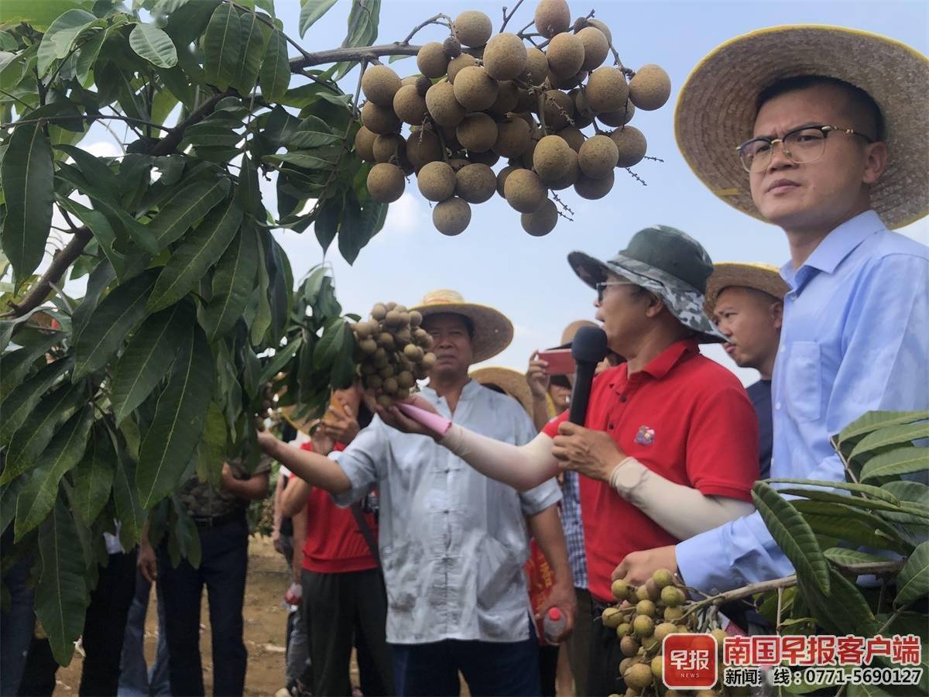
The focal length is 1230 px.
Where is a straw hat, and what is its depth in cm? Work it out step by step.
Position in the image: (478, 317)
Endpoints: (426, 293), (509, 344)
Span in the image = √((509 - 426)² + (344 - 293)²) = 97 px
Actual span ≈ 26.6 cm
Depth = focal length × actual span / span in the image = 1230 × 26.6 / 97 = 337.3 cm
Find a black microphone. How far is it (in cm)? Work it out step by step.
Position in the image: (585, 368)
Endpoints: (575, 423), (593, 327)
Span in the image = √((593 - 575)² + (423 - 327)²) = 98 px
Actual span ≈ 18.7 cm
Depth = focal length × actual span / span in the image = 1230 × 18.7 / 98 = 234.7 cm
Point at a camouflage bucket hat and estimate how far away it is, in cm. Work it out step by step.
Position in the image: (660, 273)
Endpoints: (571, 252), (725, 338)
Span in the image = √((725 - 571)² + (338 - 252)²) = 176 px
Actual span ≈ 34.5 cm
Depth = focal length × actual span / span in the image = 1230 × 34.5 / 176 = 241.1 cm
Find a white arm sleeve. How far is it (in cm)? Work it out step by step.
Position in the image: (674, 500)
Endpoints: (609, 478), (745, 515)
Span in the image = √((745 - 609)² + (515 - 478)²) = 141 px
Actual span ≈ 24.3 cm
Depth = focal length × actual span / span in the image = 1230 × 24.3 / 141 = 212.0 cm
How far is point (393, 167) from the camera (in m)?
1.744
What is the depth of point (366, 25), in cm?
193.0
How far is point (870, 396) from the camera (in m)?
1.774
